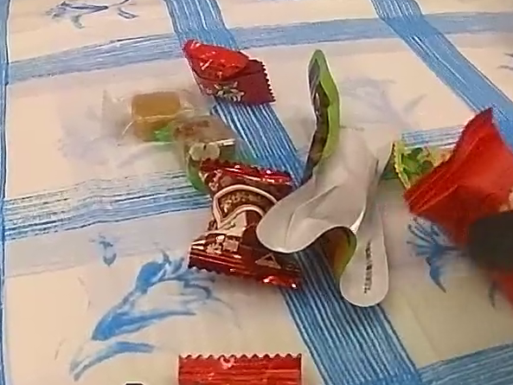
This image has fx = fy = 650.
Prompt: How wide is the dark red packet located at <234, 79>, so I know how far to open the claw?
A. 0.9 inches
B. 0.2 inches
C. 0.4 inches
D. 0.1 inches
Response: A

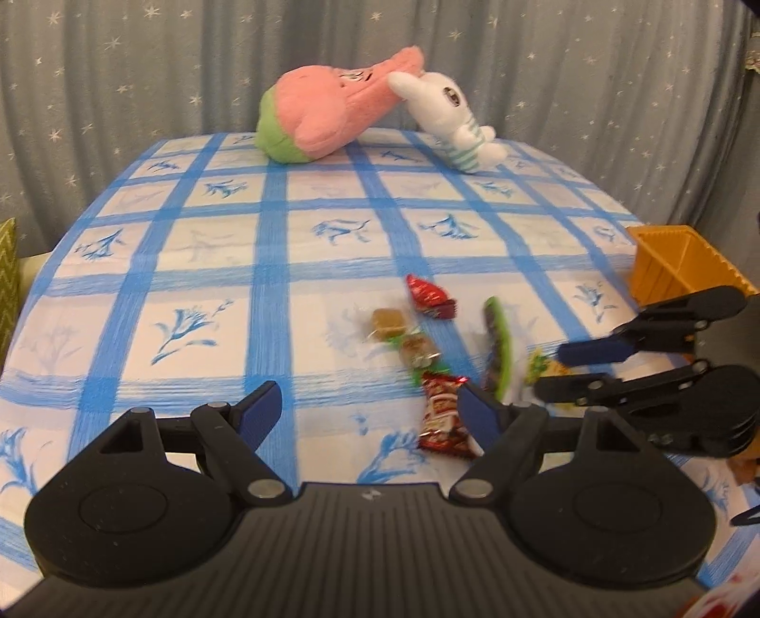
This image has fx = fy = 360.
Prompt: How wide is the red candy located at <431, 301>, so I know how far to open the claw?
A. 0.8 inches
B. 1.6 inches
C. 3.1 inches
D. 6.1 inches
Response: A

